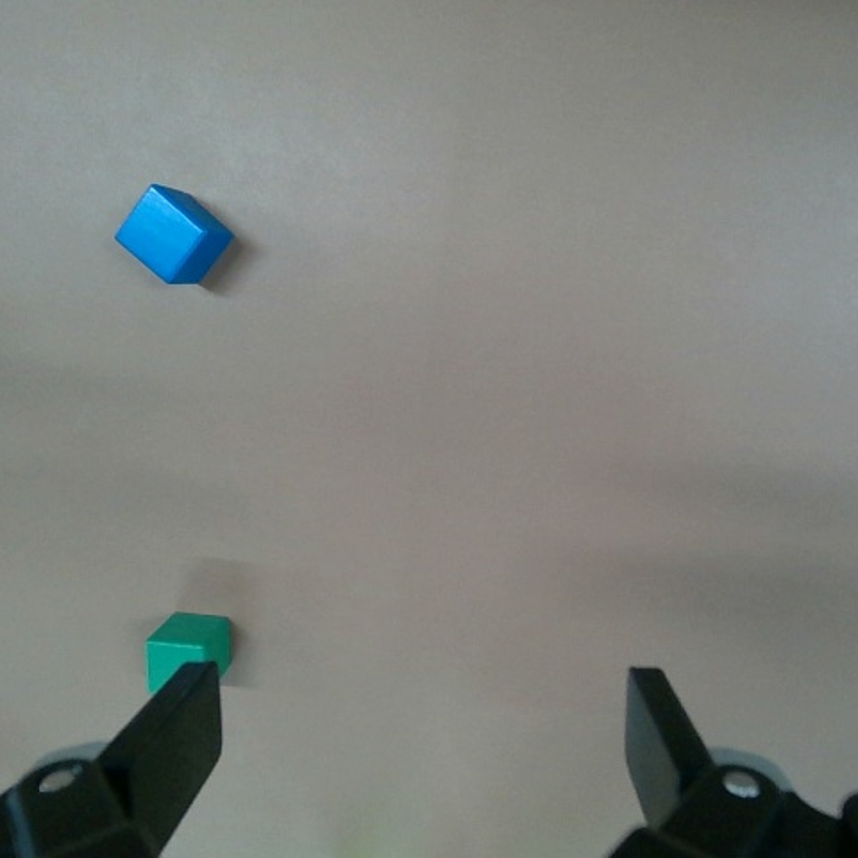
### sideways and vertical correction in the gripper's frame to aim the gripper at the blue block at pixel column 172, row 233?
7.8 in left; 6.3 in up

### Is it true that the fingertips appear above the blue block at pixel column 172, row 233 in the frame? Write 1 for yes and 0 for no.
0

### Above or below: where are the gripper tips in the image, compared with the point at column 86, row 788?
above

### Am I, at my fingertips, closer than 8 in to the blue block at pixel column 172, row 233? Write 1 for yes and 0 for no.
0

